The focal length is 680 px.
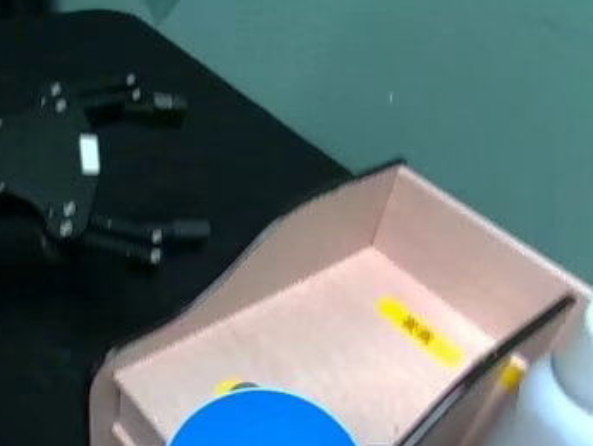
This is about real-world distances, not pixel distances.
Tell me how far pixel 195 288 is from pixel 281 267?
0.466 feet

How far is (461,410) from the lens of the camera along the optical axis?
0.886ft

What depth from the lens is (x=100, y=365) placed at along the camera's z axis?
277mm

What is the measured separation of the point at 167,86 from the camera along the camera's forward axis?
0.69 m

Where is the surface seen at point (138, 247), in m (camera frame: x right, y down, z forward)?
(-0.073, 0.011, 0.308)

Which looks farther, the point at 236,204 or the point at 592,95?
the point at 236,204

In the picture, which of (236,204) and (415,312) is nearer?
(415,312)

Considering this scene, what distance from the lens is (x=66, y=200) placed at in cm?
30.1

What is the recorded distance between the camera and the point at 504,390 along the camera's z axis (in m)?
0.29

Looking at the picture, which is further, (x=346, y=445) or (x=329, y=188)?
(x=329, y=188)

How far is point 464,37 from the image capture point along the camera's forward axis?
506 millimetres

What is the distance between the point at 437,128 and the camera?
54.6 cm

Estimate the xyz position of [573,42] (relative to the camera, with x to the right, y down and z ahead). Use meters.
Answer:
(0.174, -0.114, 0.450)

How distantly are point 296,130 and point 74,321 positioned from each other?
0.33m

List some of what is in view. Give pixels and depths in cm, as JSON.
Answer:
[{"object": "storage box", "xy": [348, 293], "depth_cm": 35.6}]

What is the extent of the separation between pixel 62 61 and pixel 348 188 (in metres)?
0.47

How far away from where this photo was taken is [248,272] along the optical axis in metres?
0.32

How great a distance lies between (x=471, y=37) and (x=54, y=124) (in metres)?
0.31
